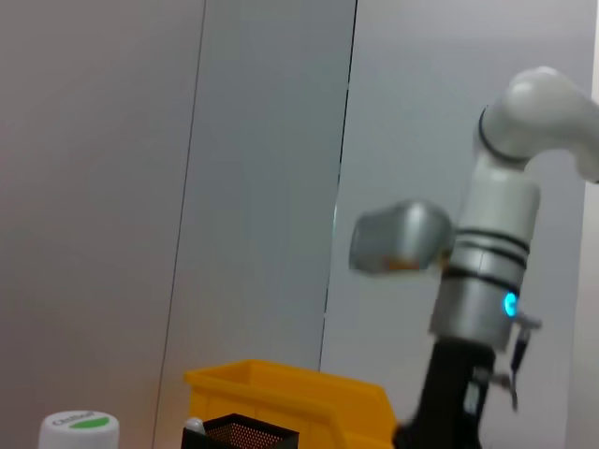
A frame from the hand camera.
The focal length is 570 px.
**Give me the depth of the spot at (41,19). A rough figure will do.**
about 51 cm

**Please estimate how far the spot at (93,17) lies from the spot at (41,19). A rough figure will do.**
about 6 cm

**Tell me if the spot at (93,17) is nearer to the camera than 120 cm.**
yes

